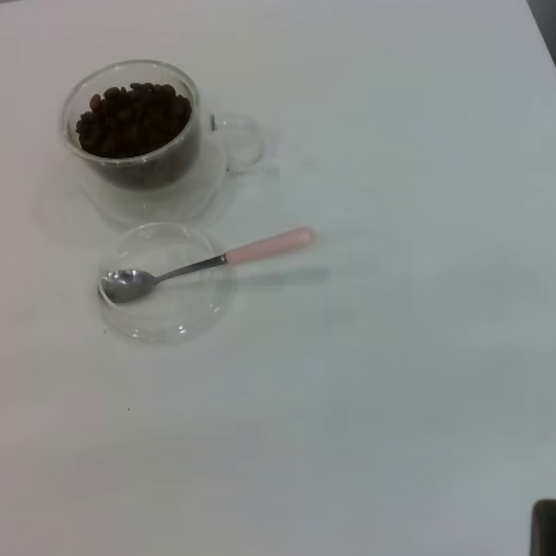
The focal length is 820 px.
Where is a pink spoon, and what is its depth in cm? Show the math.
Position in the image: (131, 284)
Edge pixels: (102, 291), (310, 242)
Span in the image = √((310 - 102)² + (291 - 242)²) = 214 px
Real span ≈ 14.2 cm
Depth = focal length × real span / span in the image = 820 × 14.2 / 214 = 54.4 cm
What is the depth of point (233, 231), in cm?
57.8
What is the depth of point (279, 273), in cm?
56.0
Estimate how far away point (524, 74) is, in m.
0.645
